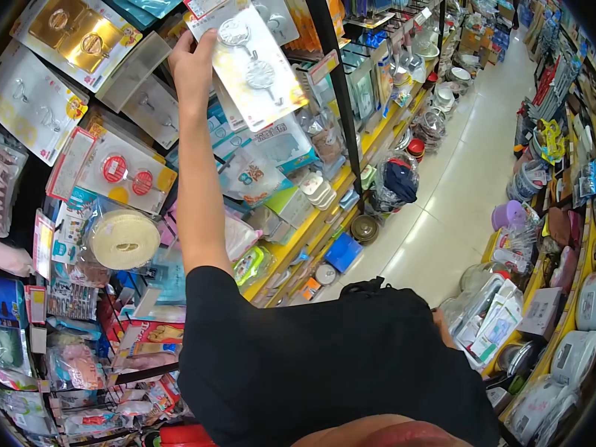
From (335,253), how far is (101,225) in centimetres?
122.8

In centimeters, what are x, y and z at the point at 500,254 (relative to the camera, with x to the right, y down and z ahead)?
(128.7, 19.0, 100.9)

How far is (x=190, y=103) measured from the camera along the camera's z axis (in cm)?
24.3

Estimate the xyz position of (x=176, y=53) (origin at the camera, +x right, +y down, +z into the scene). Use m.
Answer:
(-0.152, -0.218, 0.199)

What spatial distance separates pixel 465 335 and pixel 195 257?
1.019m

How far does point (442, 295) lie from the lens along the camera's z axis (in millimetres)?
1264

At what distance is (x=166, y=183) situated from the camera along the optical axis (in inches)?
15.90

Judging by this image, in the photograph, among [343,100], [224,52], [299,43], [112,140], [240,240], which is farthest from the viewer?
[240,240]

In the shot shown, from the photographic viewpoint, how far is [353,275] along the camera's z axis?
1.580m

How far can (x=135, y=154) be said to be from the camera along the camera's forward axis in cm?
30.8

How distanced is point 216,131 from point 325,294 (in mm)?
1253

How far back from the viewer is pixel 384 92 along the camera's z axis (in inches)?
29.15

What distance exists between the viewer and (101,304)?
0.444 metres

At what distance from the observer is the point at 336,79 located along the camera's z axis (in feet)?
1.690

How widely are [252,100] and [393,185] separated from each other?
991 millimetres

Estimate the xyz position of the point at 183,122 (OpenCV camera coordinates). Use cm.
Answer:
(-15.1, -13.5, 25.5)

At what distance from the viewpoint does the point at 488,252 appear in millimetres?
1130

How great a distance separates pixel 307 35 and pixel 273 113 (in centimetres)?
35.3

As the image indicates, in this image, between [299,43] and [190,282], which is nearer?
[190,282]

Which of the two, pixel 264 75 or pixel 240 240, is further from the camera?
pixel 240 240

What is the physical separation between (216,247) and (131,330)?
1.081ft

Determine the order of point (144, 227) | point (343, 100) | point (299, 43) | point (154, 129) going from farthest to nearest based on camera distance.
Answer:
point (343, 100) → point (299, 43) → point (154, 129) → point (144, 227)

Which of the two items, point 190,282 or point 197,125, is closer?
point 197,125
